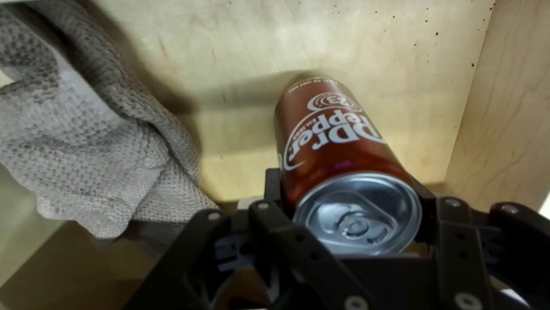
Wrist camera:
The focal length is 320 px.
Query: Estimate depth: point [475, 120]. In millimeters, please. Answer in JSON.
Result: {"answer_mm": 227}
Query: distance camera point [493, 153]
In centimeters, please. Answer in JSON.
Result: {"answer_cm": 21}
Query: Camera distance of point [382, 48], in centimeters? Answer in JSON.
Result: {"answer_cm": 21}
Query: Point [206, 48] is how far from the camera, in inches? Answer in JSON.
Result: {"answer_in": 8}
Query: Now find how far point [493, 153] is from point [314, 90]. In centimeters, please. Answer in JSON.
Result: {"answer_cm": 13}
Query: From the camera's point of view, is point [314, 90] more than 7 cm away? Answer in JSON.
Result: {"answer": true}
